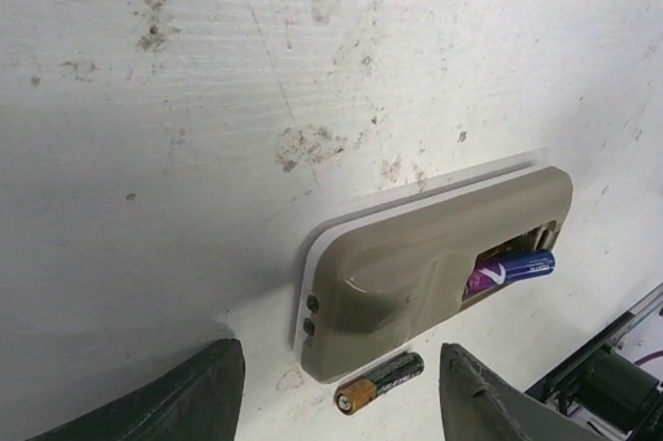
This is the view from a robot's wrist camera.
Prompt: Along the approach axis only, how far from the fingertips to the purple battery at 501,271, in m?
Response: 0.050 m.

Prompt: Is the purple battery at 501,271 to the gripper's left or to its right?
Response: Right.

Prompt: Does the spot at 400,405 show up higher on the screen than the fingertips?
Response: No.

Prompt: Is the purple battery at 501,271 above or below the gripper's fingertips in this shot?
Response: Above.

